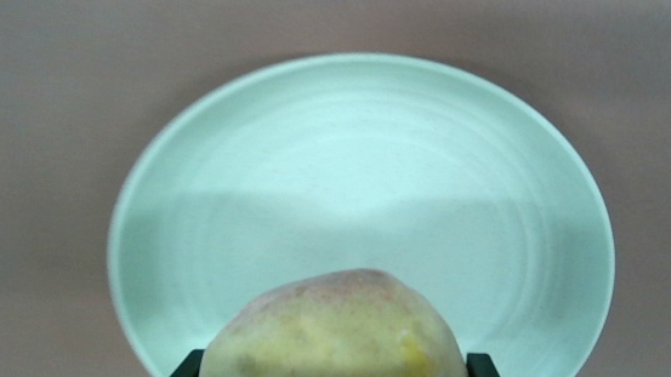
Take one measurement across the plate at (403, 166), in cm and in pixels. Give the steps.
True span ≈ 21.4 cm
Edge pixels: (115, 207), (612, 239)
Span in pixels = √((612 - 115)² + (239 - 207)²) = 498 px
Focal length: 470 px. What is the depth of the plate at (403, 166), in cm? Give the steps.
Depth = focal length × true span / span in pixels = 470 × 21.4 / 498 = 20.2 cm
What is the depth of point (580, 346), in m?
0.228
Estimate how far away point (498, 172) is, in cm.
20.8
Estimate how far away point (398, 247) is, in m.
0.226
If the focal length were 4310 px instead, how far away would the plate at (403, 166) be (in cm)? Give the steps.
Depth = focal length × true span / span in pixels = 4310 × 21.4 / 498 = 185.2 cm
